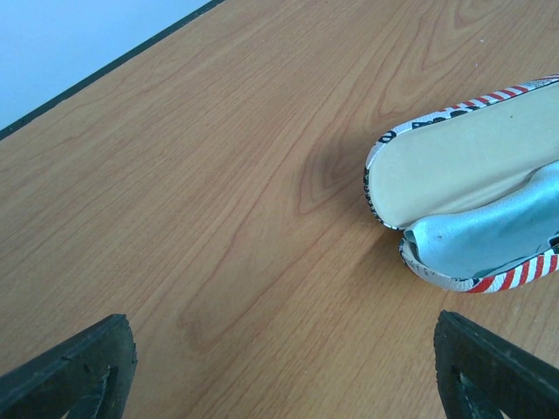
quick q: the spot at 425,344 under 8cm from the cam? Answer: no
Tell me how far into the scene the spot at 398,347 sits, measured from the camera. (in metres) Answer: I'd estimate 0.165m.
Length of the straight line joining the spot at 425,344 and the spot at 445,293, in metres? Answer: Around 0.030m.
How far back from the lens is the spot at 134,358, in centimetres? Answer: Close to 9.8cm.
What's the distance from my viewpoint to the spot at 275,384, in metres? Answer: Its depth is about 0.158m.
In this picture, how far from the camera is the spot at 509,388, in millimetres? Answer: It's 63mm away.
